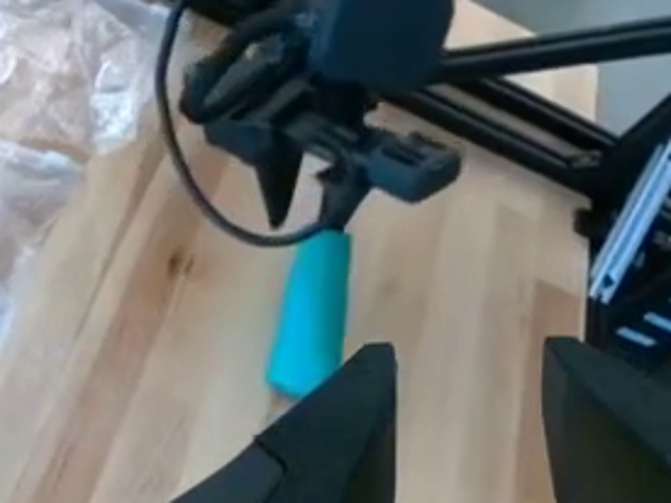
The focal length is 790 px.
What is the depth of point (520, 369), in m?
0.60
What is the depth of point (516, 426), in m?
0.58
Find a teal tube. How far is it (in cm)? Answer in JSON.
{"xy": [311, 335], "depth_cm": 50.4}
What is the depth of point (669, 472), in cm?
6.7
